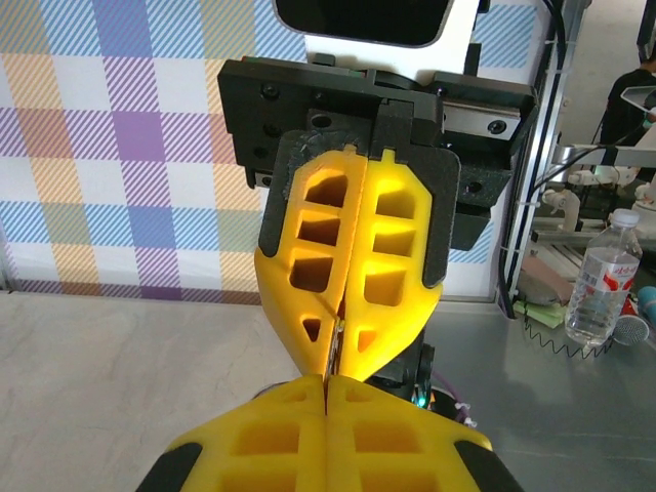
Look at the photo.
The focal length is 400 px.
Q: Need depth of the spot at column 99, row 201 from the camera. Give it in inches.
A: 30.9
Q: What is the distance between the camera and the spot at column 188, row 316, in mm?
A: 724
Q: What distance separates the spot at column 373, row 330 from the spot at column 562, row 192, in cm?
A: 124.6
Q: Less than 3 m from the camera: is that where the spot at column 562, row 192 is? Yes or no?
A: yes
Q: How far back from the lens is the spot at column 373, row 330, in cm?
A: 10.2
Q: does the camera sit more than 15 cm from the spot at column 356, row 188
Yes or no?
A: no
